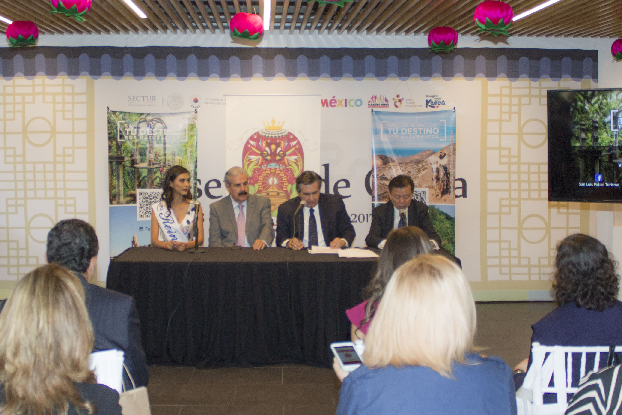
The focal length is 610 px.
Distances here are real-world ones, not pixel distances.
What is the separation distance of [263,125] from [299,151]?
0.54 m

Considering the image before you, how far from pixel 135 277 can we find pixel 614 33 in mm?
6157

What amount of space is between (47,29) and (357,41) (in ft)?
12.0

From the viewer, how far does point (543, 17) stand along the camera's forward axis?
631 centimetres

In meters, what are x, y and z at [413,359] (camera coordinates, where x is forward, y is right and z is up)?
(1.80, 0.29, -0.44)

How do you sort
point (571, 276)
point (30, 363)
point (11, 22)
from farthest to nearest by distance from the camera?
1. point (11, 22)
2. point (571, 276)
3. point (30, 363)

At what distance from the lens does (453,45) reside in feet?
20.4

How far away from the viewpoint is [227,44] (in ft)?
23.9

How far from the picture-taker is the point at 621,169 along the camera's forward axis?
3.80 metres

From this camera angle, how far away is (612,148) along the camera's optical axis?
382 centimetres

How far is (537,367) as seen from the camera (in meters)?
2.50

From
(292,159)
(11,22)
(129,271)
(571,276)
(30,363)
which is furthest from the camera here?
(292,159)

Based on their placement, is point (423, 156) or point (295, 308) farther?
point (423, 156)

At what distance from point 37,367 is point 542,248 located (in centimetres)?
689

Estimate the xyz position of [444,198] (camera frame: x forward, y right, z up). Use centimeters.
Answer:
(739, 160, 12)

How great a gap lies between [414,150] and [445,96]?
76 centimetres

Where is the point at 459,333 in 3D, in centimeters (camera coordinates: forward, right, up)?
(182, 43, -37)

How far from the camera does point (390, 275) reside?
2.98 metres

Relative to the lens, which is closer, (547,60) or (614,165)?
(614,165)

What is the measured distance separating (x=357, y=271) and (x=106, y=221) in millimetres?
3714

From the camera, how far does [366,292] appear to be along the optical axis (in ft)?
9.84

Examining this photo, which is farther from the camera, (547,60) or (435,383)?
(547,60)

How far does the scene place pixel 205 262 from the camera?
4.81 meters
